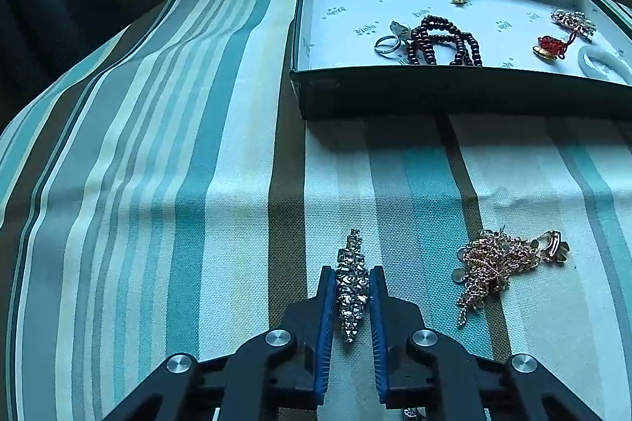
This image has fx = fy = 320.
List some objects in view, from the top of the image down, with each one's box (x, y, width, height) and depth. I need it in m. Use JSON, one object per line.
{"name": "red and gold trinket", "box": [533, 32, 44, 29], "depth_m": 0.201}
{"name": "tangled gold chain necklace", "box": [453, 230, 117, 97], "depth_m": 0.125}

